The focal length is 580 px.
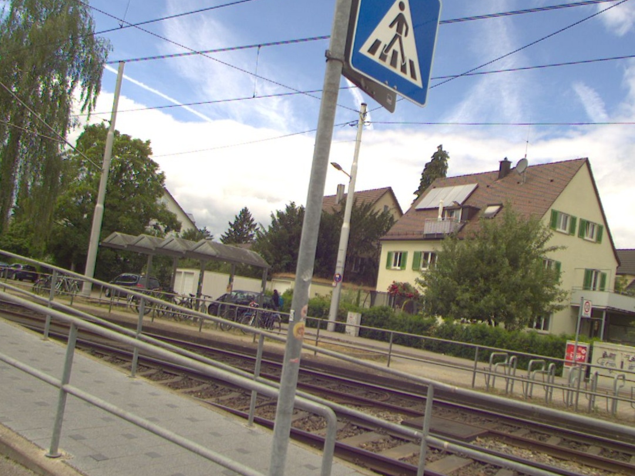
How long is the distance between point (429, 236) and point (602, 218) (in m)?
10.6

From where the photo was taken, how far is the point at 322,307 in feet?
99.2

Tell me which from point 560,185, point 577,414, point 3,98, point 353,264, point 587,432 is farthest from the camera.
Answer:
point 353,264

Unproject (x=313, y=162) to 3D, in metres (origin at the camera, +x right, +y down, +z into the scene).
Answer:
(-0.02, -0.33, 2.71)

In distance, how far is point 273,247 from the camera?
143ft

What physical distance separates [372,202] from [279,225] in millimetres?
8131

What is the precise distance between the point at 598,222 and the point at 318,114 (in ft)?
122

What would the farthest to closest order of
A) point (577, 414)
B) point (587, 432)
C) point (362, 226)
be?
point (362, 226)
point (577, 414)
point (587, 432)

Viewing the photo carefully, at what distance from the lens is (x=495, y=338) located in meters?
23.8

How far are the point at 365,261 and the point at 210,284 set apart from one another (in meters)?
15.4

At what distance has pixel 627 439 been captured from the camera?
30.1 ft

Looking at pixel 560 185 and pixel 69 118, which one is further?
pixel 560 185

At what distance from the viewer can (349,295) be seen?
38.6m

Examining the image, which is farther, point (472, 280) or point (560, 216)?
point (560, 216)

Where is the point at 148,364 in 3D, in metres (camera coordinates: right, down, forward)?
(-3.05, 2.19, 10.35)

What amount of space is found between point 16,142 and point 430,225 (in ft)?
79.4

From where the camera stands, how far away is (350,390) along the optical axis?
11317 millimetres

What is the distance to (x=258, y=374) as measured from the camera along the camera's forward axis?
11152 millimetres

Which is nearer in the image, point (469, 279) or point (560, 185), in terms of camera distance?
point (469, 279)

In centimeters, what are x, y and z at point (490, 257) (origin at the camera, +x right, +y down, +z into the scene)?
(835, 92, 2779)

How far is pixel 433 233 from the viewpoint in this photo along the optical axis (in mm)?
37777

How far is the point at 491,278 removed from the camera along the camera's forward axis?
89.8ft

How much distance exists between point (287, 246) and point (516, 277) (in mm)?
21119
